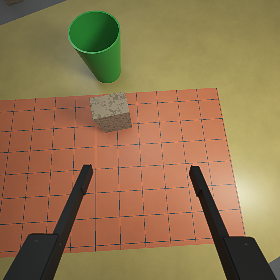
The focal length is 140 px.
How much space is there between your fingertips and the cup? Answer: roughly 31.4 cm
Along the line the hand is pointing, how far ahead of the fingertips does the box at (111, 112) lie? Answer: About 13.7 cm along the axis.
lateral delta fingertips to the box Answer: Close to 5.0 cm left.
